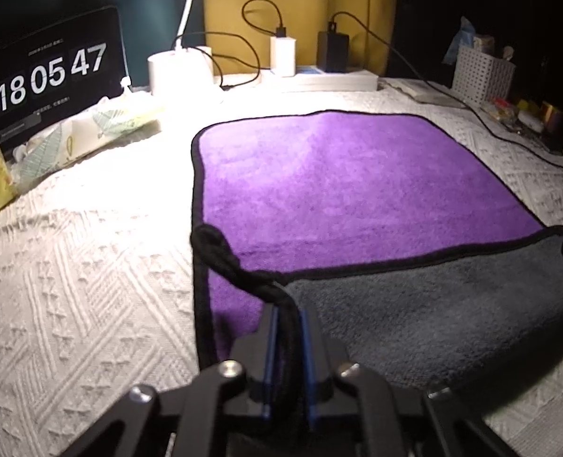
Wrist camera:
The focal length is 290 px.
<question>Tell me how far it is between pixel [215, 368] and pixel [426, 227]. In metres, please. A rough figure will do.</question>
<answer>Looks like 0.17 metres.</answer>
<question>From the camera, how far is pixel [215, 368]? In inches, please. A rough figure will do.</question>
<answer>It's about 3 inches away.</answer>
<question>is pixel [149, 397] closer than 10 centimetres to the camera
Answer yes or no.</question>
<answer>Yes.</answer>
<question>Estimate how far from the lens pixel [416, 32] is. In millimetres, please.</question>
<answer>420 millimetres from the camera.</answer>
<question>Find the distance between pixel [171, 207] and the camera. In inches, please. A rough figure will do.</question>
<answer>About 8 inches.</answer>
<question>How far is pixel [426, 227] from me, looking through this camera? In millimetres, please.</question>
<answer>It's 185 millimetres away.</answer>
